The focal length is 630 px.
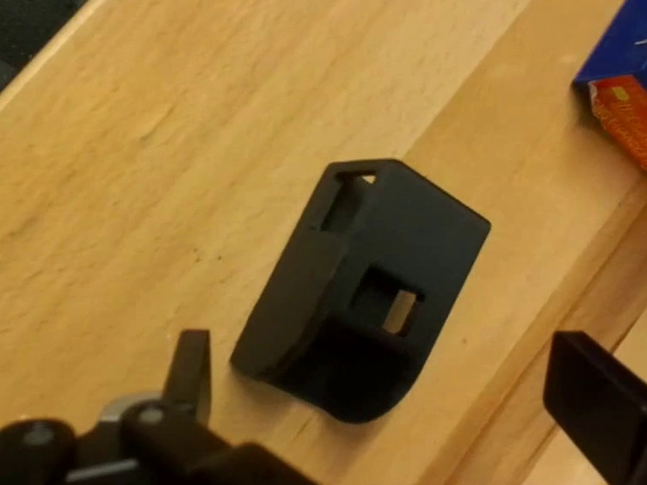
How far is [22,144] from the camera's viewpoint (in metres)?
0.186

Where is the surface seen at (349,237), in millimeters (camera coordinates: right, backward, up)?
(7, -190, 1)

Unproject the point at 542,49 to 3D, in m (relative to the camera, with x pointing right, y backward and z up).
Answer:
(0.088, -0.269, 0.078)

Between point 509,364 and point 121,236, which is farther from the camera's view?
point 509,364

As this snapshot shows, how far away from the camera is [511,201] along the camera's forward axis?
27.0 centimetres

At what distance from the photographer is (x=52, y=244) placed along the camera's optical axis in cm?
19.2

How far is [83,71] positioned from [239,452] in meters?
0.143

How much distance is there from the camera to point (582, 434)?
0.149 meters

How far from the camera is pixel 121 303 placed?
0.204 metres

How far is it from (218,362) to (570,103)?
181mm

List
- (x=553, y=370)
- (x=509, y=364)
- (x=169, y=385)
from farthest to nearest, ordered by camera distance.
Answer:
(x=509, y=364) > (x=553, y=370) > (x=169, y=385)

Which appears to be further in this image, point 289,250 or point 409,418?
point 409,418

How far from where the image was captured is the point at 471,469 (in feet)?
0.908

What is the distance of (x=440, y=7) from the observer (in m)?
0.246

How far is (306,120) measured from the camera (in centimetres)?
22.7

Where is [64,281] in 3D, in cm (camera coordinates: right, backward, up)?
(-8.3, -19.5, -1.2)

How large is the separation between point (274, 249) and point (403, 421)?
0.092 metres

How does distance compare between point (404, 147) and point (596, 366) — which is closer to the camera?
point (596, 366)

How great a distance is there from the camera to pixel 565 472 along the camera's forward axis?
30.1 cm

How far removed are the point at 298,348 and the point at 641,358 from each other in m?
0.201

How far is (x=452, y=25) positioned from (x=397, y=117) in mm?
42

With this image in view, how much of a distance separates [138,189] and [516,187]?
0.156m

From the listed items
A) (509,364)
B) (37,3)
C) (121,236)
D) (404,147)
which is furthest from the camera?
(37,3)
